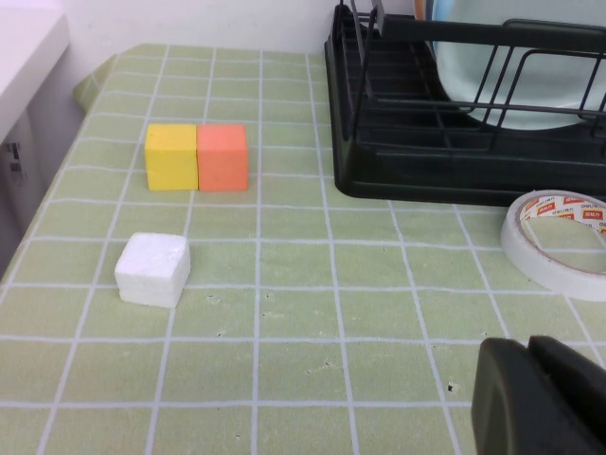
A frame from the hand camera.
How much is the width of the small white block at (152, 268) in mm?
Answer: Side to side, the width of the small white block at (152, 268) is about 43 mm.
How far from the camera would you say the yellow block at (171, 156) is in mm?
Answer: From the viewpoint of this photo, the yellow block at (171, 156) is 417 mm away.
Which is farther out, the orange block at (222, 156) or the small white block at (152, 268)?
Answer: Between the orange block at (222, 156) and the small white block at (152, 268), the greater distance from the camera belongs to the orange block.
